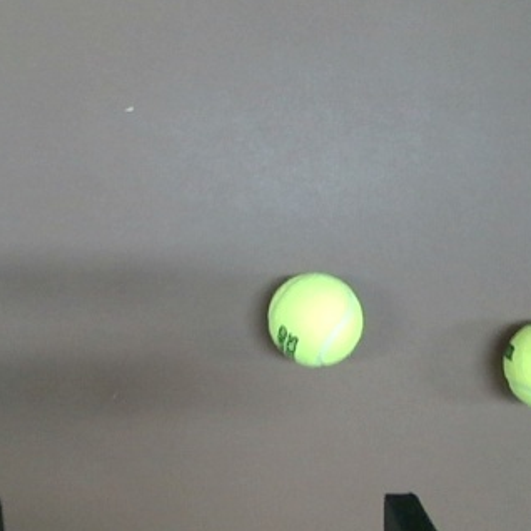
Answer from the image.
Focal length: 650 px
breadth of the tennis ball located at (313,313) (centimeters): 7
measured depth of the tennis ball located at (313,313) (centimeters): 46
